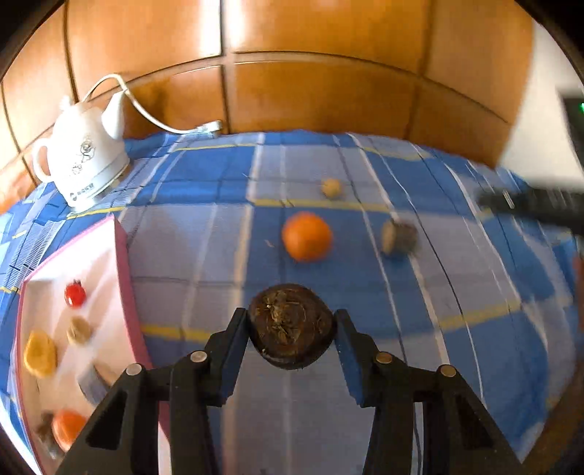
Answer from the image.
What's the range from the camera to the spot at pixel (361, 164)?
12 inches
If you measured straight from the spot at pixel (133, 140) to the spot at pixel (361, 164) with a ruler, what would you get?
19 inches
Tell me if the spot at pixel (133, 140) is nearer to the camera than 6 inches. (yes/no)
no
Give the depth of the spot at pixel (249, 289) relative to the camera.
7 inches
